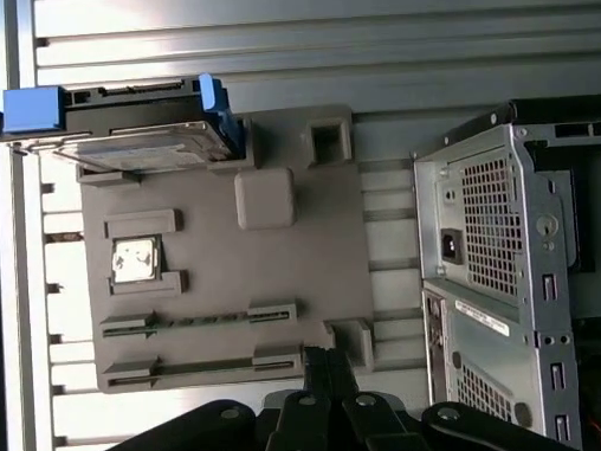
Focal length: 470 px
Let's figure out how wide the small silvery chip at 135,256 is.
It's about 0.032 m across.
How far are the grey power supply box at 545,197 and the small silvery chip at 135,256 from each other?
Somewhere around 0.281 m.
